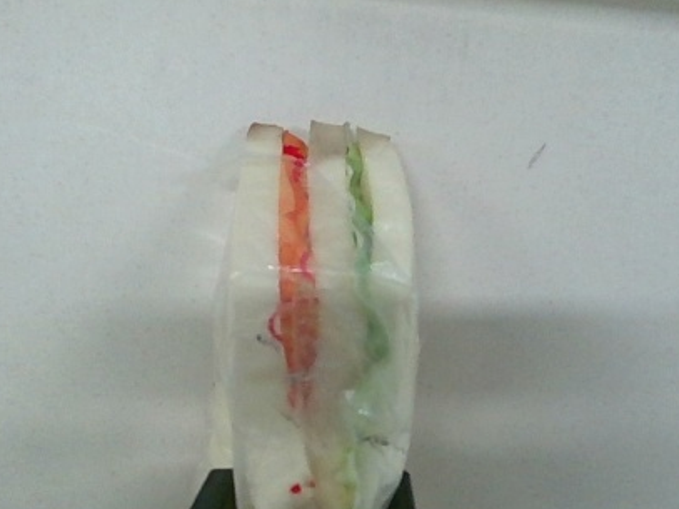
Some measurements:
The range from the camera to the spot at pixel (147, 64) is 8.3 inches.
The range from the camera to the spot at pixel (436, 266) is 8.7 inches.
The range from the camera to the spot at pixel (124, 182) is 8.3 inches.
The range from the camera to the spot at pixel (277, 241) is 5.4 inches.
